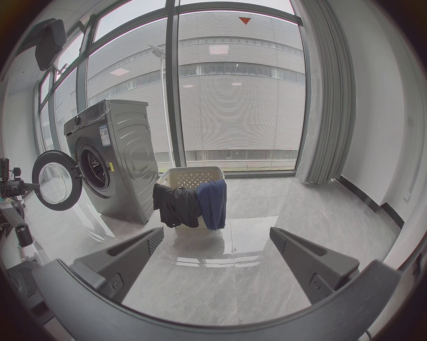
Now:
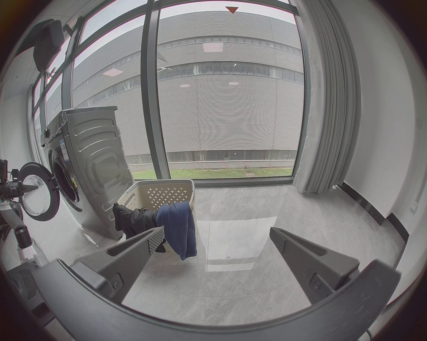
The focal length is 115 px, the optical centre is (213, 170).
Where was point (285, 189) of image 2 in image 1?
[289, 181]
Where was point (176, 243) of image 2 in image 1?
[213, 213]
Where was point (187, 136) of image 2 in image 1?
[205, 133]
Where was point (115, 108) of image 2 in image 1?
[145, 104]
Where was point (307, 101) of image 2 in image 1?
[307, 104]
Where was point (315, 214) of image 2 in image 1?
[315, 200]
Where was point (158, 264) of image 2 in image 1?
[188, 241]
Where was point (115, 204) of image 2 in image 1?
[156, 184]
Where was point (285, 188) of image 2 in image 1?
[289, 180]
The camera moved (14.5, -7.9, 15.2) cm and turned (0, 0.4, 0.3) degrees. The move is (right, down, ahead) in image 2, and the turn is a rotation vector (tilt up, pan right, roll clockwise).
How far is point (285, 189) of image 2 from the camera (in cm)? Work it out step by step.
In image 1: (289, 181)
Lens distortion: too large to triangulate
Depth by eye ≈ 107.2 cm
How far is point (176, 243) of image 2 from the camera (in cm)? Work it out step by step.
In image 1: (213, 213)
Lens distortion: too large to triangulate
Depth by eye ≈ 40.0 cm
